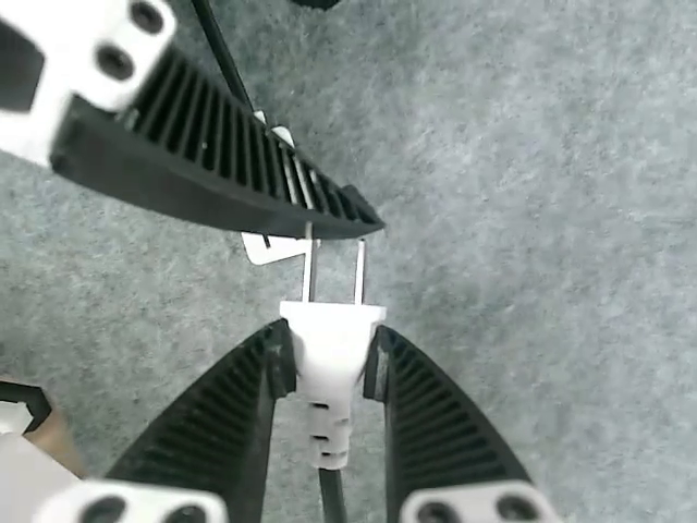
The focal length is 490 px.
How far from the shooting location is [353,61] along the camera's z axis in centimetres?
19.7

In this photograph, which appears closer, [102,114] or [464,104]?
[102,114]

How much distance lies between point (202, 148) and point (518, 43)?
0.169 meters

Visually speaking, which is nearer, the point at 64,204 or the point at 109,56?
the point at 109,56

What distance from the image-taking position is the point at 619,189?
23.7 centimetres

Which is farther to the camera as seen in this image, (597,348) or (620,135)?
(597,348)

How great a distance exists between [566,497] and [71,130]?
1.055 feet

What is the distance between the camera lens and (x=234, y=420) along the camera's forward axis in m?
0.091

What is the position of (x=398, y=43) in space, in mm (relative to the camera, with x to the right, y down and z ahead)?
(16, -88, 197)

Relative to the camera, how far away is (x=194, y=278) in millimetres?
214

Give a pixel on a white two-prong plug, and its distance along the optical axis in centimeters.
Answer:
(328, 352), 11.7 centimeters

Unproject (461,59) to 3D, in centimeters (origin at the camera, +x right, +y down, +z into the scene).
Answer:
(4.2, -8.4, 20.3)

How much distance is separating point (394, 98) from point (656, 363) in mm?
209

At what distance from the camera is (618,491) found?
0.994ft

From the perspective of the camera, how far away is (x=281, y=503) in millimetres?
259

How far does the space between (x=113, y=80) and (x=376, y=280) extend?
16.8 cm

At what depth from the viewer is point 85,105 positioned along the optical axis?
0.237 ft

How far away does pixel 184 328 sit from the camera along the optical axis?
0.722ft

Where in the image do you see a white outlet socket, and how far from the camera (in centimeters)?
[269,248], 19.4 centimeters
